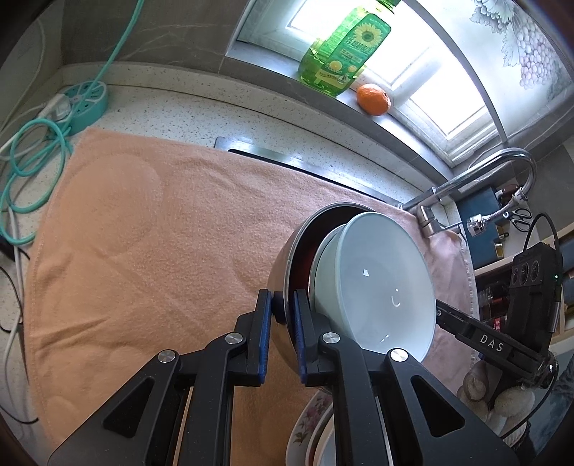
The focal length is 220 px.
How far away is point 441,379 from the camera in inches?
11.29

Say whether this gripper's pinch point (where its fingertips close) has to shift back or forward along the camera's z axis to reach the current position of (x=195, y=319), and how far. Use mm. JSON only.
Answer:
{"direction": "forward", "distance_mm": 38}

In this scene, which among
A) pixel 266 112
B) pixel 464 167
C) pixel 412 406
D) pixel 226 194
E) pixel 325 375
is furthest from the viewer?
pixel 464 167

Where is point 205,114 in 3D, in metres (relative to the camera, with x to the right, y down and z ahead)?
(-0.126, -0.200, 0.300)

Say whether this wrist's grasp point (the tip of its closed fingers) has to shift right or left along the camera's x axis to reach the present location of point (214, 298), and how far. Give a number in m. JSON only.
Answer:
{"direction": "left", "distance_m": 0.060}

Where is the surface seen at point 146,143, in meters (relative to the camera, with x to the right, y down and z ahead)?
(-0.158, -0.110, 0.202)

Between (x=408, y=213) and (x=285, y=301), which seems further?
(x=408, y=213)

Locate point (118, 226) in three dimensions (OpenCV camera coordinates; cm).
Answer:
(-15.2, -1.2, 16.2)

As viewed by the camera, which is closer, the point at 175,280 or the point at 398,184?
the point at 175,280

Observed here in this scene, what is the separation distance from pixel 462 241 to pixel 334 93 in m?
0.57

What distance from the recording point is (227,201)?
22.5cm

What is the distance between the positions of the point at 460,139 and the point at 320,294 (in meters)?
0.83

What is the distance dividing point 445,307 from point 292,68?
431 mm

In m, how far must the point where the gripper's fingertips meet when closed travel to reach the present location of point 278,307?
0.01

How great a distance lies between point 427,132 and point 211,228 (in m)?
0.67

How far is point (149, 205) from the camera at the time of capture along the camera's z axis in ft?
0.60

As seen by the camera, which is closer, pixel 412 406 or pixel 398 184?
pixel 412 406

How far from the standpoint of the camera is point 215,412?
4.3 centimetres

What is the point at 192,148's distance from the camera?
0.748 feet

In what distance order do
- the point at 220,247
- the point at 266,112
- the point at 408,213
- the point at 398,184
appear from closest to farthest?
the point at 220,247 → the point at 266,112 → the point at 408,213 → the point at 398,184

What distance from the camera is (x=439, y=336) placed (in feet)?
1.04

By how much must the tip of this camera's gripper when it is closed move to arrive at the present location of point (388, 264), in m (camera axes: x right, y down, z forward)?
(0.079, -0.016, 0.020)

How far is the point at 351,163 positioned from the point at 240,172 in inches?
10.69

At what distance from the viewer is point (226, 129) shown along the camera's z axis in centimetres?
30.8

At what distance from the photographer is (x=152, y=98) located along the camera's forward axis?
266mm

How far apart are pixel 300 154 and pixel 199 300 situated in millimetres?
290

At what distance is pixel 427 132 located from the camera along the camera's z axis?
1.663 feet
